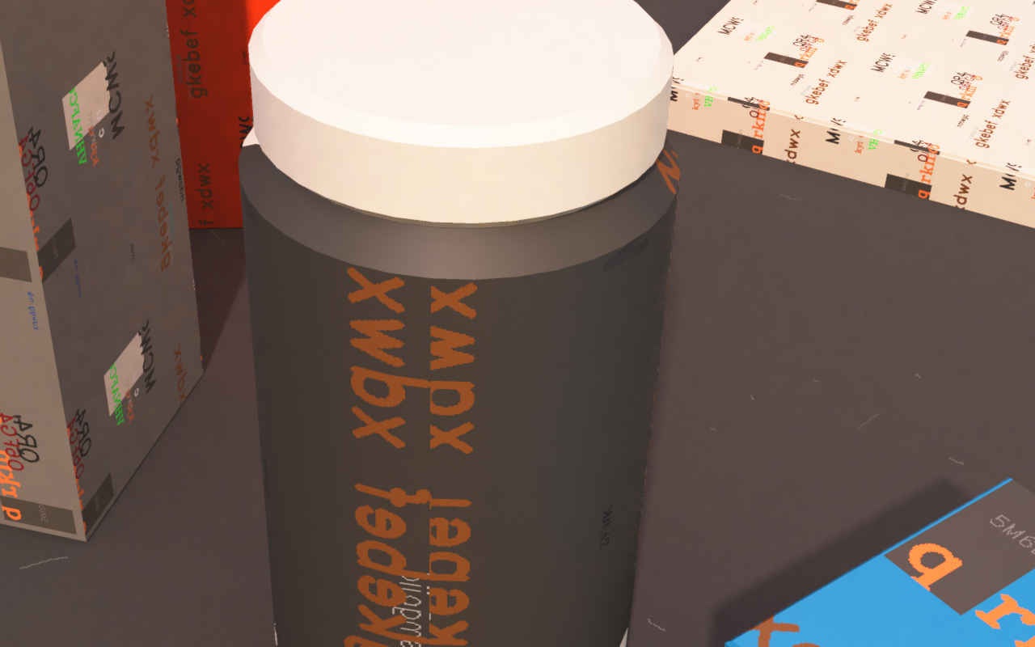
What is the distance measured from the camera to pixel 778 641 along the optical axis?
0.769 ft

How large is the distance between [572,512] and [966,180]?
0.250m

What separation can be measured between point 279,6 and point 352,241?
0.040 metres

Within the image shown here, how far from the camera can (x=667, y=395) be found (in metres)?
0.367

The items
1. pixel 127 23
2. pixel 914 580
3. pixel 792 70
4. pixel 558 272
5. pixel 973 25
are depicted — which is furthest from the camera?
pixel 973 25

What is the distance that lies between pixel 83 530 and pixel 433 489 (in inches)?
4.90

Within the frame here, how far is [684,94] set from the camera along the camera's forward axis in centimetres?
46.7

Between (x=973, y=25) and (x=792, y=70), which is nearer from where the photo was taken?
(x=792, y=70)

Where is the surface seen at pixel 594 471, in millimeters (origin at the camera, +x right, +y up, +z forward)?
(12, -22, 229)

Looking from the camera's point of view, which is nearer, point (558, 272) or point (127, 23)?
point (558, 272)

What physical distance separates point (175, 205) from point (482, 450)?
0.143 metres

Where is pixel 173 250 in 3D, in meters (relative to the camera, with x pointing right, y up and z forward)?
(-0.075, 0.016, 0.337)

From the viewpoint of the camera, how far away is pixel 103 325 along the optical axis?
12.16 inches

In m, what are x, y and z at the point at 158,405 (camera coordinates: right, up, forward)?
(-0.080, -0.018, 0.343)

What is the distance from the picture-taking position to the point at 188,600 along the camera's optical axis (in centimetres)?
30.7

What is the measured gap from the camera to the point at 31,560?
0.314 meters

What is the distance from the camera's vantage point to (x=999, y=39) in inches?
19.78

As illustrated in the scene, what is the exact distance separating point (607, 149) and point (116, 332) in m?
0.151

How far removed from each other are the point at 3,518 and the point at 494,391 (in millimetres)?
154

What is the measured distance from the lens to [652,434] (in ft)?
1.164

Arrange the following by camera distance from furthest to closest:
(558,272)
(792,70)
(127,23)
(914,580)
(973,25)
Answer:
(973,25) → (792,70) → (127,23) → (914,580) → (558,272)

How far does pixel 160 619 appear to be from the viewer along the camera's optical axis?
11.91 inches
